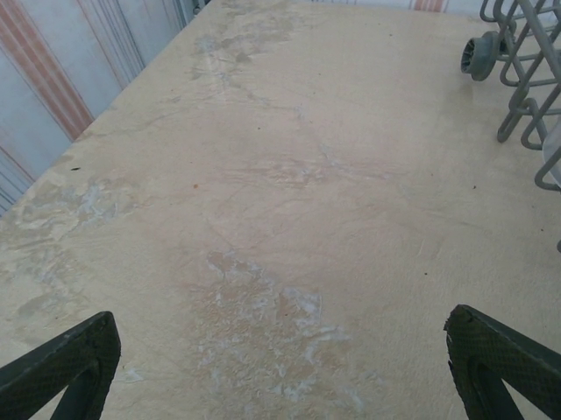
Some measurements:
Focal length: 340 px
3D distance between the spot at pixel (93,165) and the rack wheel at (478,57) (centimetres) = 30.8
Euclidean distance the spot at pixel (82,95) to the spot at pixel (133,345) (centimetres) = 27.4
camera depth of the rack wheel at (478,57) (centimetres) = 26.2
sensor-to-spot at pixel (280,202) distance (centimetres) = 22.6
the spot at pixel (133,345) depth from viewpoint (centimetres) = 17.7
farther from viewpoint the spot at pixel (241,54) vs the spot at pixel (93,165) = spot at pixel (241,54)
